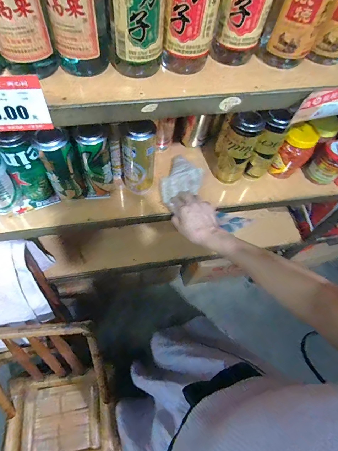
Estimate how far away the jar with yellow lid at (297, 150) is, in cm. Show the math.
Opposite edges: (308, 122), (277, 178)
Actual size ≈ 14.8 cm
Size in pixels = √((308 − 277)² + (178 − 122)²) = 64 px
Focal length ≈ 270 px
Depth = focal length × actual size / size in pixels = 270 × 14.8 / 64 = 62.4 cm
